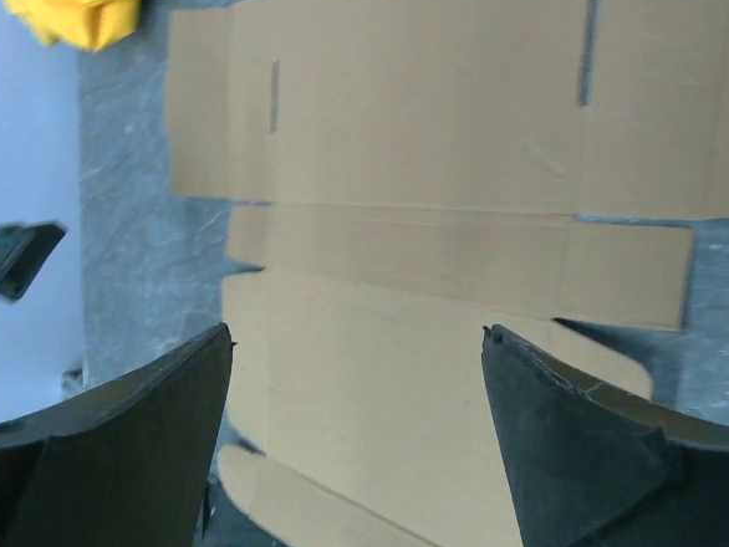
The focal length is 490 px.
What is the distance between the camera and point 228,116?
46.4 centimetres

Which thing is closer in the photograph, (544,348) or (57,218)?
(544,348)

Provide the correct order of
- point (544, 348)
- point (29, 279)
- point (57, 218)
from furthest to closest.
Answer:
point (57, 218) → point (29, 279) → point (544, 348)

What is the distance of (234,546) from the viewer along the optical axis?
0.50 metres

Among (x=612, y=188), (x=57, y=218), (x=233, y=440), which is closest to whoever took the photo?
(x=612, y=188)

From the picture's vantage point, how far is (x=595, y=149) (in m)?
0.27

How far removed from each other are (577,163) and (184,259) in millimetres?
409

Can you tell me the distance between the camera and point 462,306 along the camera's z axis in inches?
12.67

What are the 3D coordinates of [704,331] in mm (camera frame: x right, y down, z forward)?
(169, 29, 240)

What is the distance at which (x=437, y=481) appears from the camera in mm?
344

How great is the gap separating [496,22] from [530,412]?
0.872 ft

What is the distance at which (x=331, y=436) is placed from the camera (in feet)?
1.33

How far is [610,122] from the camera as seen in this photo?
0.855 feet

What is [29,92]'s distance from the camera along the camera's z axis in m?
0.68

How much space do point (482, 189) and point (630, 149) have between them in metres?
0.09

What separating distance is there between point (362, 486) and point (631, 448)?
0.35 metres

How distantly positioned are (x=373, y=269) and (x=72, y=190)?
0.57m

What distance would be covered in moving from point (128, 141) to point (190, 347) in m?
0.56

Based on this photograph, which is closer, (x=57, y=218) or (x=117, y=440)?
(x=117, y=440)

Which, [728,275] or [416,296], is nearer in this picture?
[728,275]

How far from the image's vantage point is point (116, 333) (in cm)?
65.0

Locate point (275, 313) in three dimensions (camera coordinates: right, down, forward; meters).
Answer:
(-0.080, 0.037, 0.438)

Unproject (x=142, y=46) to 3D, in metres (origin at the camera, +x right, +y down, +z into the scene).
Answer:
(-0.254, -0.260, 0.554)
